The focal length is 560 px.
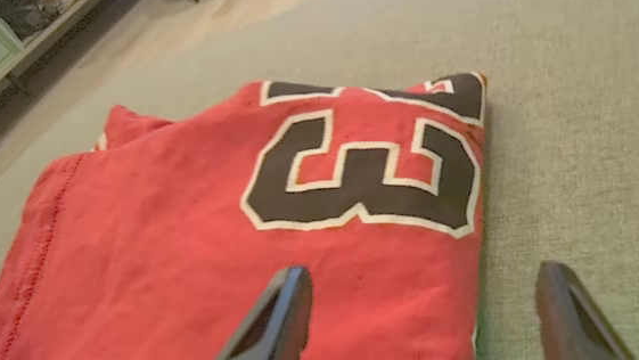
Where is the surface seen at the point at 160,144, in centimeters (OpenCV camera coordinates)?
(-5.9, -1.3, 22.7)

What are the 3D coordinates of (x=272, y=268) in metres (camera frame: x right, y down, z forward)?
(-0.013, 0.025, 0.161)

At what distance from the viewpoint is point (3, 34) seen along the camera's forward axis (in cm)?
224.0

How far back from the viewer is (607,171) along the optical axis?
0.158 metres

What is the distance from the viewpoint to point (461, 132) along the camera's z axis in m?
0.168

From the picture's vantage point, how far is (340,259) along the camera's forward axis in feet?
0.489

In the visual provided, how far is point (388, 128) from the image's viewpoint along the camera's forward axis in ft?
0.543

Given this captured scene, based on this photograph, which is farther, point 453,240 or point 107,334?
point 107,334

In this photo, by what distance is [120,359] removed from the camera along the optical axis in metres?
0.189

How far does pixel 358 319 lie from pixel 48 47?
8.861ft

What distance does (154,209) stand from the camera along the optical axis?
21.6 centimetres

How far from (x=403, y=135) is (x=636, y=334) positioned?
0.268 feet

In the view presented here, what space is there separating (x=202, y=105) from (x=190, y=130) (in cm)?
15.5

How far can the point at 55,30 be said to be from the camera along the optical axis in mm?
2458

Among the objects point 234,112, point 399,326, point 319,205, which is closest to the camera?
point 399,326

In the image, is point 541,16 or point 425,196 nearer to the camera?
point 425,196

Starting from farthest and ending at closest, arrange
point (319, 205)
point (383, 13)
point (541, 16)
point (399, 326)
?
point (383, 13) > point (541, 16) > point (319, 205) > point (399, 326)

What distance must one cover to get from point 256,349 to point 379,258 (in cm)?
6.1

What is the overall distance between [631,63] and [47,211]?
243mm

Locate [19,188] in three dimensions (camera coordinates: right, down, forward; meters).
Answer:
(-0.218, 0.008, 0.455)

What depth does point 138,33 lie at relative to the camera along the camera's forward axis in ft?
7.617

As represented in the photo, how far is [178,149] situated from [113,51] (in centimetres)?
227.6

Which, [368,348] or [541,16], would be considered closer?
[368,348]
